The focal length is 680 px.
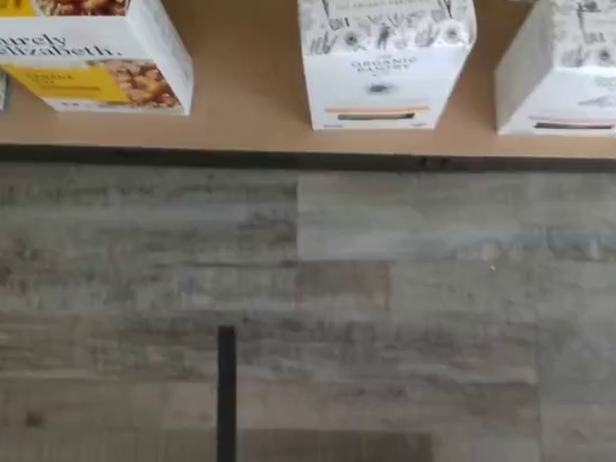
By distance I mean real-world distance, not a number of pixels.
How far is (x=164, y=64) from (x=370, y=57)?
0.591 feet

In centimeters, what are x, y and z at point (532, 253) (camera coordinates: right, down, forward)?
(23.4, 2.4, 70.3)

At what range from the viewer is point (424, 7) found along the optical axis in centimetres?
47.7

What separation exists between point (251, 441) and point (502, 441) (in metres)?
0.250

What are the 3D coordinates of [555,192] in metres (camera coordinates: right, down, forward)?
(0.261, -0.041, 0.714)

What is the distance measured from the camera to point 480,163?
0.685 metres

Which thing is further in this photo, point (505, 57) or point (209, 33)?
point (209, 33)

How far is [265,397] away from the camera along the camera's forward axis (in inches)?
27.37

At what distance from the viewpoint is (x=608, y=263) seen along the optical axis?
2.288 feet

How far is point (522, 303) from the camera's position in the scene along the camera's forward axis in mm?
695

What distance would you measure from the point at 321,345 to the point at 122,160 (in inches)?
11.28

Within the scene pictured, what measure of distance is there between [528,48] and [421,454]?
0.397 meters

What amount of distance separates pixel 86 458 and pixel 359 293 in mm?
321

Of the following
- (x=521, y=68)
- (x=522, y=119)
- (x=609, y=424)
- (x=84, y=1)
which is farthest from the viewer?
(x=609, y=424)

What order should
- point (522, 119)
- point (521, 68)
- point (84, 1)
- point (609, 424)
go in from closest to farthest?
1. point (84, 1)
2. point (521, 68)
3. point (522, 119)
4. point (609, 424)

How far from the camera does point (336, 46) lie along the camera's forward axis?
483 mm

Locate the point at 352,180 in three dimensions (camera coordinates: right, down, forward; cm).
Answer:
(4.7, -5.5, 72.8)

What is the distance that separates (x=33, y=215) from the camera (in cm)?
73.9

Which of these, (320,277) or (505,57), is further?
(320,277)

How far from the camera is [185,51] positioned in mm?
651

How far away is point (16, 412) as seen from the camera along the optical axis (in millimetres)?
707

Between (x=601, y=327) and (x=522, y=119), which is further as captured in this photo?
(x=601, y=327)

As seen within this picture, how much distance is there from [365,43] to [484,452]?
422 millimetres
